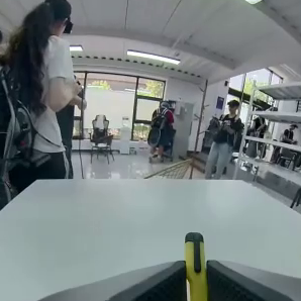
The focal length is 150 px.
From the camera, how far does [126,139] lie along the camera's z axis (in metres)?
4.303

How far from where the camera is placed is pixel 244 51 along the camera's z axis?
2369 millimetres

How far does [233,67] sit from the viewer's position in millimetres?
2884

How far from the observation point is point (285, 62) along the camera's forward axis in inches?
71.35

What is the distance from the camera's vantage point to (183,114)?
436.0 centimetres
